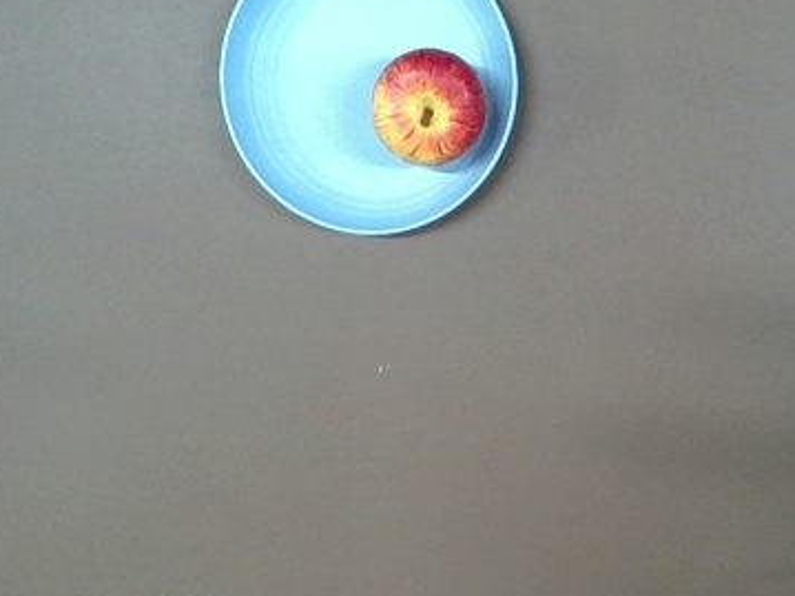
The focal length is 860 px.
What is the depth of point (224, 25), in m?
0.589
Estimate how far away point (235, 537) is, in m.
0.660
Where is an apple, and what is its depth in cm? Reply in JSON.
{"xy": [430, 96], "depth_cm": 52.6}
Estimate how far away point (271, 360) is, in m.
0.632
